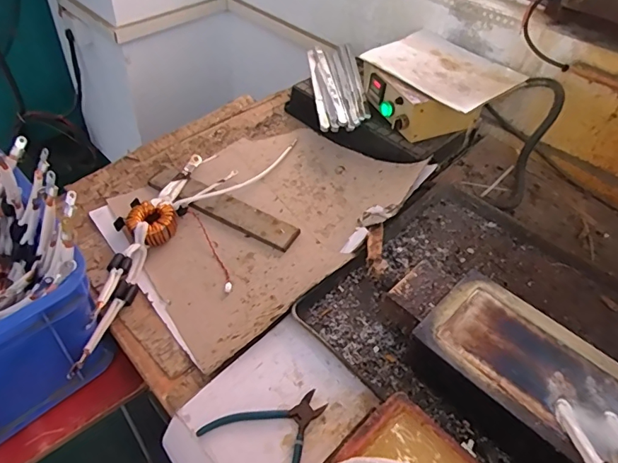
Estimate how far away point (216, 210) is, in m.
0.799
